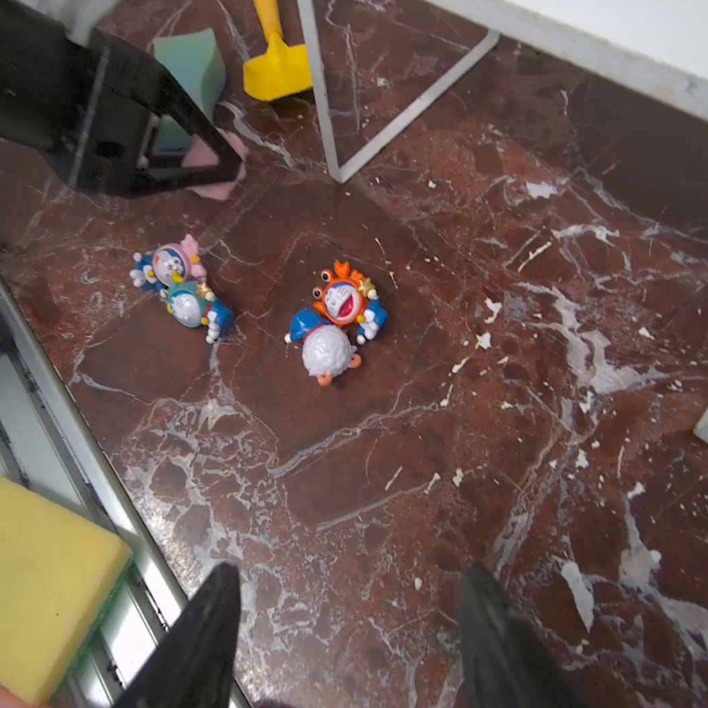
- Can you see if the teal figurine at column 182, row 292 is left of the fingertips?
= Yep.
- Is the white-blue figurine at column 330, row 332 at a distance of less than 4 inches from the tips of the gripper fingers?
= Nope.
- What's the remaining forward stroke to the teal figurine at column 182, row 292, in inches? Digits only.
= 8.5
